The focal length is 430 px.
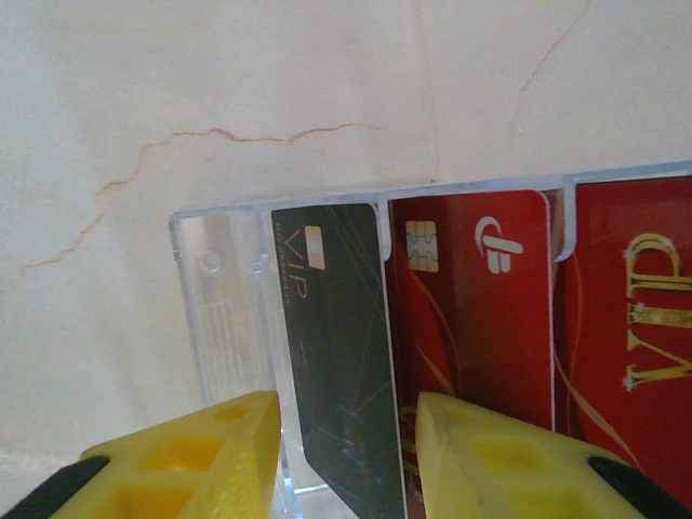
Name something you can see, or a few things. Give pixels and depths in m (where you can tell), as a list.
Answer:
- black VIP card (340, 324): 0.105 m
- clear plastic rack (222, 314)

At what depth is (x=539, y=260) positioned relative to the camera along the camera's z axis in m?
0.074

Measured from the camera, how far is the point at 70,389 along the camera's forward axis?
5.84 inches

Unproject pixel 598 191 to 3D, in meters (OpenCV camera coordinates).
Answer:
(0.043, -0.012, 0.072)

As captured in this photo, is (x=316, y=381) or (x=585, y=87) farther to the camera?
(x=585, y=87)

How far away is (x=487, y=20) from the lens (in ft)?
0.516

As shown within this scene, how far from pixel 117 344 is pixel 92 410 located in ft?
0.086

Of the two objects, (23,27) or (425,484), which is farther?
(23,27)

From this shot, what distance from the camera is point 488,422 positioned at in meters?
0.075

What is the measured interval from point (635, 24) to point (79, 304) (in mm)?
236

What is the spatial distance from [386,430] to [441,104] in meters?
0.118

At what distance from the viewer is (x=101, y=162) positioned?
0.458 ft

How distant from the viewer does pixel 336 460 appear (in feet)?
0.391

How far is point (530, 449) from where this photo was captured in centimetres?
7.0

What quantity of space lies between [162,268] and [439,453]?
0.374ft

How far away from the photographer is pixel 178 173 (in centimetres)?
14.5

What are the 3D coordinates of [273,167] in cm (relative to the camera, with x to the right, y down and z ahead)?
(-2.5, -3.3, 15.0)
